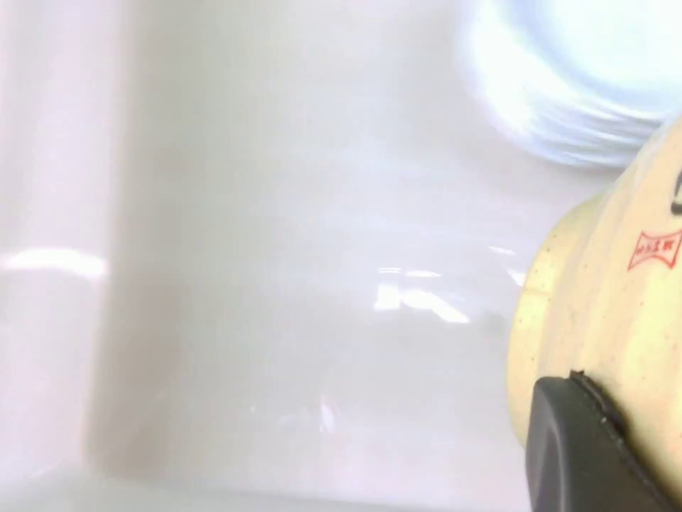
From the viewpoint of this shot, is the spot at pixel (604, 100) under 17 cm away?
No

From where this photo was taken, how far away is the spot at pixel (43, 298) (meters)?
~0.352 m

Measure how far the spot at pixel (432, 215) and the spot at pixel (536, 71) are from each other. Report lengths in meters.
~0.102 m

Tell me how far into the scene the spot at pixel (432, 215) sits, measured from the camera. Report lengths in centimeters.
~39.2 cm

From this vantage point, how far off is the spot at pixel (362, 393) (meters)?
~0.358 m

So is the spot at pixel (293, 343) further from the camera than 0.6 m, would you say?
No

